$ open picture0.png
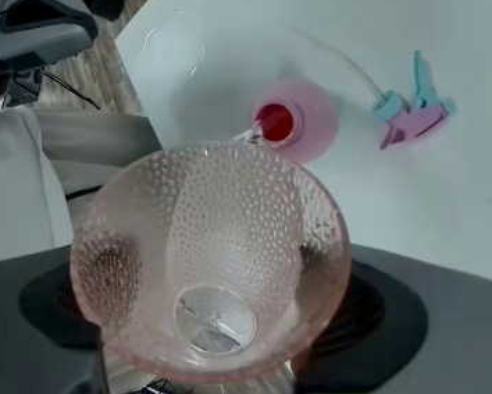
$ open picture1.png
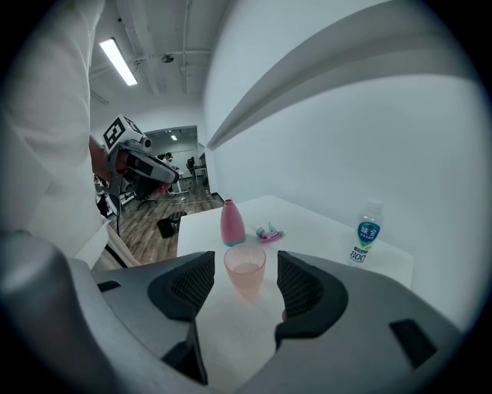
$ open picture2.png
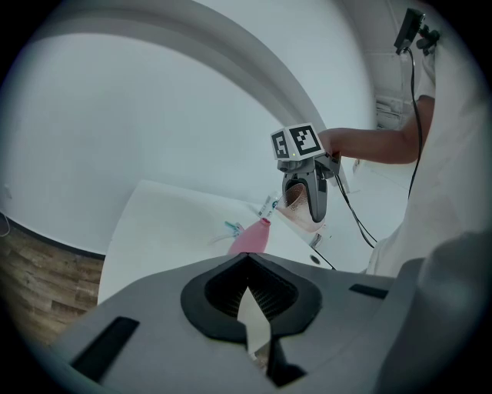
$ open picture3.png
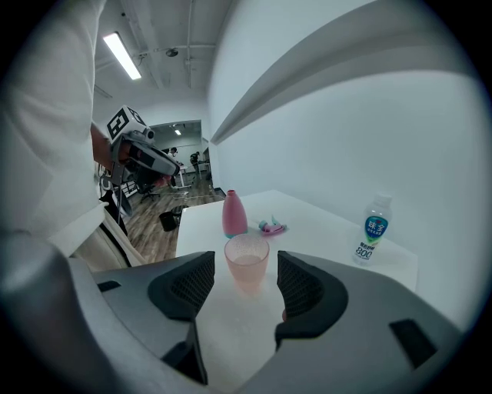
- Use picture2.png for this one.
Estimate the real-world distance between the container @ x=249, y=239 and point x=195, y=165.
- 0.460 metres
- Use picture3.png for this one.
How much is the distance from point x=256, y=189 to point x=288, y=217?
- 0.763 metres
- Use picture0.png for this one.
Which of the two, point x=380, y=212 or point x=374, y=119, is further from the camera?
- Point x=380, y=212
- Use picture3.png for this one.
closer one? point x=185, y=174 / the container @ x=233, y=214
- The container @ x=233, y=214
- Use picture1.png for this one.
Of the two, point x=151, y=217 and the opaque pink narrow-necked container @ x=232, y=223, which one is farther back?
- Point x=151, y=217
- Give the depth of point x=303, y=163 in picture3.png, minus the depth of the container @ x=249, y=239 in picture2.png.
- 0.340 metres
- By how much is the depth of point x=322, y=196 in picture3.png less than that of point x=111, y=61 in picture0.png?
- 0.686 metres
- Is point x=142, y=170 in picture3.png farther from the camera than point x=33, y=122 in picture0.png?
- Yes
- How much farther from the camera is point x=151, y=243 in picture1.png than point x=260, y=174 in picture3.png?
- 0.397 metres
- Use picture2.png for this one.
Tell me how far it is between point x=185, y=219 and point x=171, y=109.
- 0.455 metres
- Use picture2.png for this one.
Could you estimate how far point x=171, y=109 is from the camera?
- 0.367 metres
